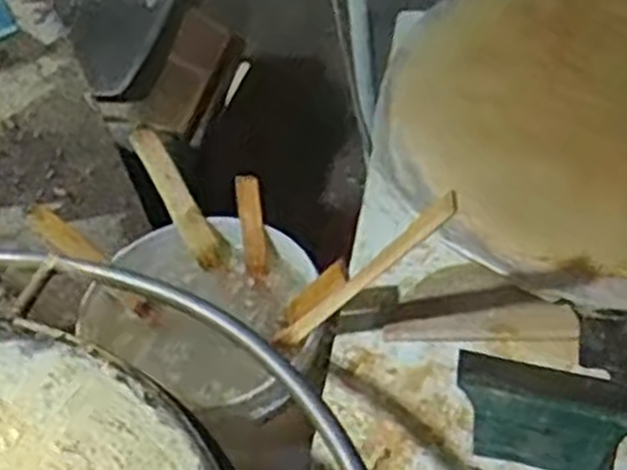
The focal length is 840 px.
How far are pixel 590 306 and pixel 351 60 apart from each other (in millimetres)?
739

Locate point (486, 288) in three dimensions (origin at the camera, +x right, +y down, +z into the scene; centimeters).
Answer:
(19.5, 6.1, 92.8)

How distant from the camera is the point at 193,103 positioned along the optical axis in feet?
5.297

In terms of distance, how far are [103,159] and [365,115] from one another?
57.1cm

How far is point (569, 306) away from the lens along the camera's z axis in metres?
0.898

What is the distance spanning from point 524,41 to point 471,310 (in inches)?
16.27

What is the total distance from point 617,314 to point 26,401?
1.959 ft

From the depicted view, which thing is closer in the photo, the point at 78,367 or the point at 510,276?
the point at 78,367

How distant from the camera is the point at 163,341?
3.332 ft

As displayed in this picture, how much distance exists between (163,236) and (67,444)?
44.9 cm

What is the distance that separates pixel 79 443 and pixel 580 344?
1.721 ft

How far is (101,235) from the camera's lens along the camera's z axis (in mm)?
1152

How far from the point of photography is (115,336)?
1.019 m

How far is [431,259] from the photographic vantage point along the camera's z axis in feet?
3.220

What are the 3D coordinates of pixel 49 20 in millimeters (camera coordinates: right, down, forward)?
(-304, -246, 1010)

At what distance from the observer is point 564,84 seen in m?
1.096

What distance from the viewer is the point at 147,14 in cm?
171.4

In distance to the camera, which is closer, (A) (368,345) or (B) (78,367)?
(B) (78,367)

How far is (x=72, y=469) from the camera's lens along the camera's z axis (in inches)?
25.16

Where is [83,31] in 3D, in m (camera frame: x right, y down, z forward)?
(-0.449, -0.393, 1.704)
